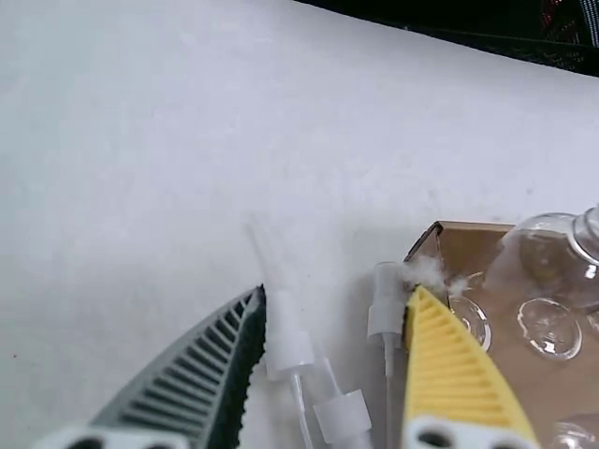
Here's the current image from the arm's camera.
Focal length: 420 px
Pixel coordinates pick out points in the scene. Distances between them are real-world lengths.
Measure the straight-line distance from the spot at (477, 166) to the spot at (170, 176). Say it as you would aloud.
Twenty centimetres.
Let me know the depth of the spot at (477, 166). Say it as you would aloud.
Twenty-nine centimetres.
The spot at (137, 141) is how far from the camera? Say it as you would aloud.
Twenty-six centimetres.
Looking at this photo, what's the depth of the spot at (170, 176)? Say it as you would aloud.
Twenty-five centimetres.
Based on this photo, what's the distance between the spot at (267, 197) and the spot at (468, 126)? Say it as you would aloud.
Seventeen centimetres.
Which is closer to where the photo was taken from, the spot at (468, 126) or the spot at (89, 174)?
The spot at (89, 174).
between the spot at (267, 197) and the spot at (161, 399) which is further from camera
The spot at (267, 197).
